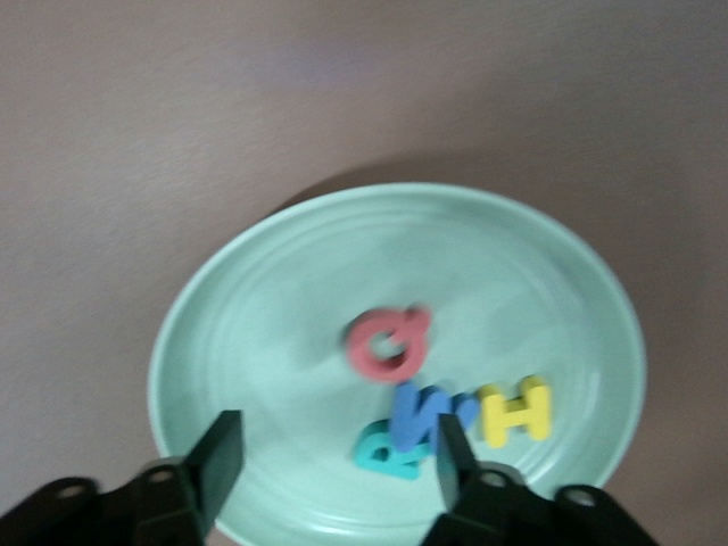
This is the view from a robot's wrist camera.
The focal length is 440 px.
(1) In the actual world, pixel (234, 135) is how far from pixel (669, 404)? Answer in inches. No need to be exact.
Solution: 9 inches
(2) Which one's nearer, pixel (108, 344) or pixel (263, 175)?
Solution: pixel (263, 175)
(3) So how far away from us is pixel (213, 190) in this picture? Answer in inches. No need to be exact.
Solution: 7 inches
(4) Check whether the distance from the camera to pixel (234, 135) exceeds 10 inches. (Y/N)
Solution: N
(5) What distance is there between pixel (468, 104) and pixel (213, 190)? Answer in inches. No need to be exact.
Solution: 4 inches
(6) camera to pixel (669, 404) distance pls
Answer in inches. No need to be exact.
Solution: 8 inches
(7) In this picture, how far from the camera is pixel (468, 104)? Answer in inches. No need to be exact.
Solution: 6 inches
